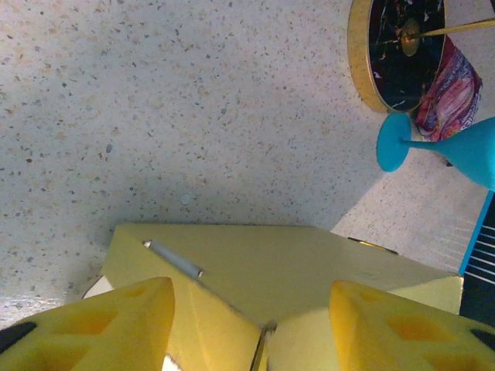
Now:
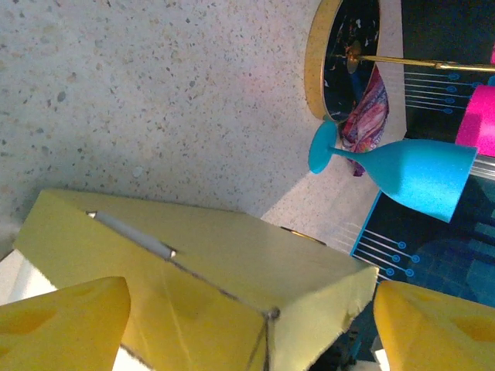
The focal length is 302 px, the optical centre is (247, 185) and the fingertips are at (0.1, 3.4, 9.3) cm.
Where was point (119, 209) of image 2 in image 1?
[169, 236]
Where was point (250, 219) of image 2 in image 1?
[309, 231]
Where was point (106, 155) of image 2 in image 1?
[154, 189]
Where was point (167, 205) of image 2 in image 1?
[217, 226]
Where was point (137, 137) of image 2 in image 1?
[179, 169]
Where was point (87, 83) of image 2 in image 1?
[128, 133]
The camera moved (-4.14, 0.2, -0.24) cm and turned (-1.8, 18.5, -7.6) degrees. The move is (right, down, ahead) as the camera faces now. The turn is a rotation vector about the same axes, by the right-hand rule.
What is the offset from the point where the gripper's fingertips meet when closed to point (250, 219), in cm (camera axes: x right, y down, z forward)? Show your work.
In image 1: (309, 231)
Lens distortion: small
With the camera's turn undone = (309, 231) rotated by (1.8, -18.5, 7.6) degrees = (205, 222)
Shift in x = 205 - 250 = -45 px
Pixels from centre = 205 - 247 = -42 px
Depth = (focal length * move right - pixels from centre * move ahead) / shift = (302 * (-4.14) - (-42) * (-0.24)) / (-45) = (-1250.28 - 10.08) / (-45) = -1260.36 / (-45) = 28.0 cm
Right of the camera = (x - centre x) * depth / focal length = (250 - 247) * 28.0 / 302 = 0.3 cm
Down from the camera = (y - centre y) * depth / focal length = (219 - 185) * 28.0 / 302 = 3.2 cm
Offset = (right, down, depth) - fingertips = (0.3, 3.2, 28.0) - (0.1, 3.4, 9.3) = (0.2, -0.2, 18.7) cm
Between the fingers? no
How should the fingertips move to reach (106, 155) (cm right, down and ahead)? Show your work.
In image 1: (154, 189)
Lens distortion: small
With the camera's turn undone = (154, 189) rotated by (1.8, -18.5, 7.6) degrees = (32, 158)
Shift in x = 32 - 106 = -74 px
Pixels from centre = 32 - 247 = -215 px
Depth = (focal length * move right - pixels from centre * move ahead) / shift = (302 * (-4.14) - (-215) * (-0.24)) / (-74) = (-1250.28 - 51.6) / (-74) = -1301.88 / (-74) = 17.6 cm
Right of the camera = (x - centre x) * depth / focal length = (106 - 247) * 17.6 / 302 = -8.2 cm
Down from the camera = (y - centre y) * depth / focal length = (155 - 185) * 17.6 / 302 = -1.7 cm
Offset = (right, down, depth) - fingertips = (-8.2, -1.7, 17.6) - (0.1, 3.4, 9.3) = (-8.3, -5.1, 8.3) cm
Between the fingers? no
